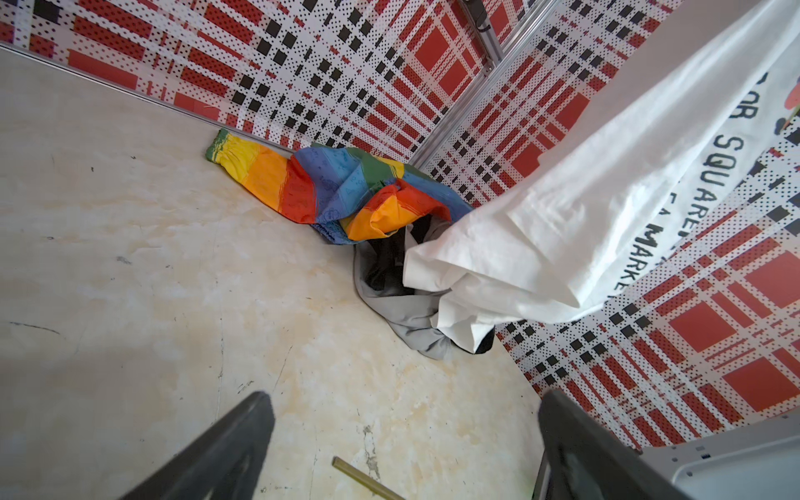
Operator: which way from the jaws is the white cloth at (531,259) in the image, right or left?
[a] right
[b] left
Robot: [a] right
Operator: From the wrist camera's view, toward which side should the rainbow-striped cloth at (343,190) be moved to get in line with the gripper?
[a] right
[b] left
Robot: [a] right
